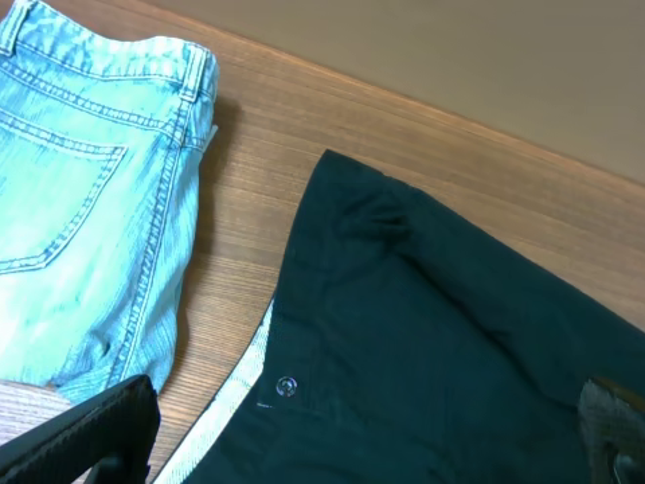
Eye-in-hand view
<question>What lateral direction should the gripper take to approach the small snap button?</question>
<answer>left</answer>
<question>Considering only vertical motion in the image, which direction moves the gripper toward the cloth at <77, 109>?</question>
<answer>up</answer>
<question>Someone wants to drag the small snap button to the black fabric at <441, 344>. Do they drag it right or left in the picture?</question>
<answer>right</answer>
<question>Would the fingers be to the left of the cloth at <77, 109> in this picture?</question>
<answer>no</answer>
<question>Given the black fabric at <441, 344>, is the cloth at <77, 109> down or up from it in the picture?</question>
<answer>up</answer>
